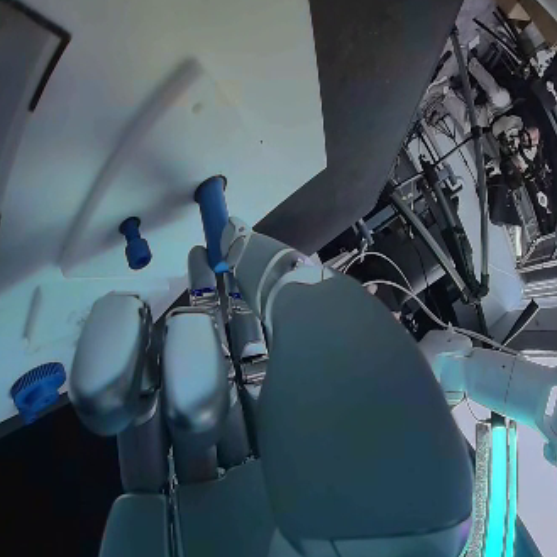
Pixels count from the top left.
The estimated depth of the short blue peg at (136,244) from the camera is 0.10m.
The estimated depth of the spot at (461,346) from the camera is 0.33m.
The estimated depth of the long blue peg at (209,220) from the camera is 0.12m.
